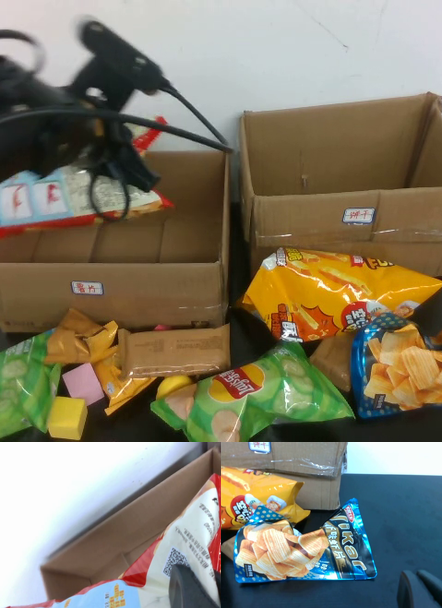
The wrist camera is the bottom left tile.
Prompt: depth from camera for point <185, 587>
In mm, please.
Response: It's roughly 86 mm from the lens.

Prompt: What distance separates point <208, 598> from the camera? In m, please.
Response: About 0.078 m from the camera.

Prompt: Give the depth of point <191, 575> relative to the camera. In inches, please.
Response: Maybe 3.8 in.

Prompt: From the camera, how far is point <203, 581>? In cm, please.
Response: Its depth is about 9.0 cm.

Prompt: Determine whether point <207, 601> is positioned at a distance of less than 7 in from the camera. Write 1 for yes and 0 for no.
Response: 1

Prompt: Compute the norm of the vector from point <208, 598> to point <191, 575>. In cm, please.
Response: Best guess: 1.9 cm.

